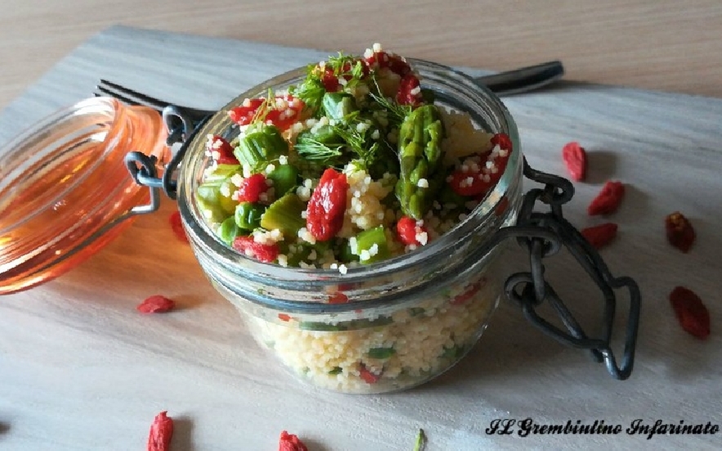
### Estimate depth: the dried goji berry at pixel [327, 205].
around 0.290 m

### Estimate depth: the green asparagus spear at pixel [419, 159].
around 0.296 m

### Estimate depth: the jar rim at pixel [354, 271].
around 0.288 m

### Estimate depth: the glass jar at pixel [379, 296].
around 0.295 m

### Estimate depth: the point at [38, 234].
around 0.371 m

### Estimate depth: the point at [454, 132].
around 0.310 m

